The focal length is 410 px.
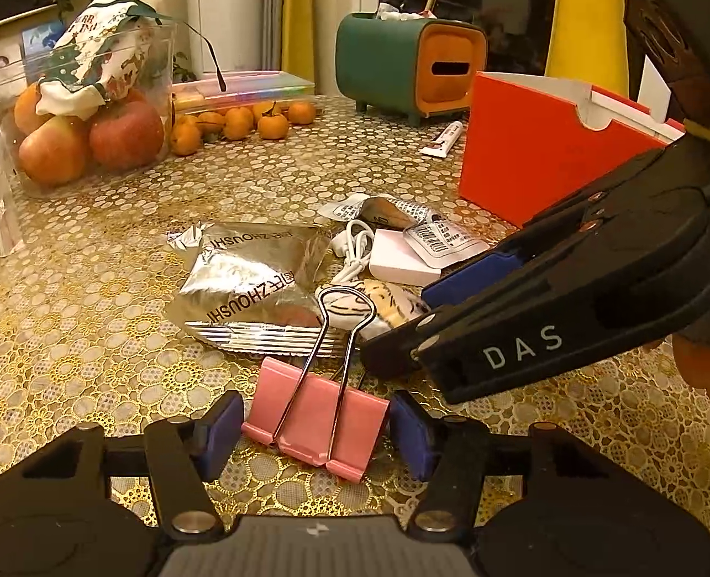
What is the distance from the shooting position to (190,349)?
7.49 inches

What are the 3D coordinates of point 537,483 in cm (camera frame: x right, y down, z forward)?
(3.6, 3.6, 6.7)

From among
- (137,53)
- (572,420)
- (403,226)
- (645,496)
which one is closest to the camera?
(645,496)

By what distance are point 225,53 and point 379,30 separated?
1.250m

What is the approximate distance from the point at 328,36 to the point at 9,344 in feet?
5.442

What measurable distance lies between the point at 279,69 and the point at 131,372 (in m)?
1.549

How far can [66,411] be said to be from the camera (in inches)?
5.93

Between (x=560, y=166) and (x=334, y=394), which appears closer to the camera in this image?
(x=334, y=394)

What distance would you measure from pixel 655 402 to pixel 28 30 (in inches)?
79.25

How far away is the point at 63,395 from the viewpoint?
0.516 feet

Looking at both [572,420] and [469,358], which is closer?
[469,358]

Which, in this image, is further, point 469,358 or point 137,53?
point 137,53

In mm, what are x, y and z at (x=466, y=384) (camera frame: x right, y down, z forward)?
(29, 25, 104)

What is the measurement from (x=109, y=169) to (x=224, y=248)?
0.274 m

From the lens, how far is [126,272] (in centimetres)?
23.5

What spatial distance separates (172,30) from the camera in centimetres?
35.9

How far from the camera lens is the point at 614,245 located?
0.272ft

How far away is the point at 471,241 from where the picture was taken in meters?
0.270

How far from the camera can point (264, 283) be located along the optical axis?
0.180 m

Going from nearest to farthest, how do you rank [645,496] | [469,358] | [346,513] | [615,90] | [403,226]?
[645,496] → [469,358] → [346,513] → [403,226] → [615,90]

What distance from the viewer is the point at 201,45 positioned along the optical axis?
1.383 meters

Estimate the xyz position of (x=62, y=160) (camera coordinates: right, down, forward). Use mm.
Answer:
(-286, -131, 321)

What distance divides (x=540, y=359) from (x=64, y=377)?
0.204 m
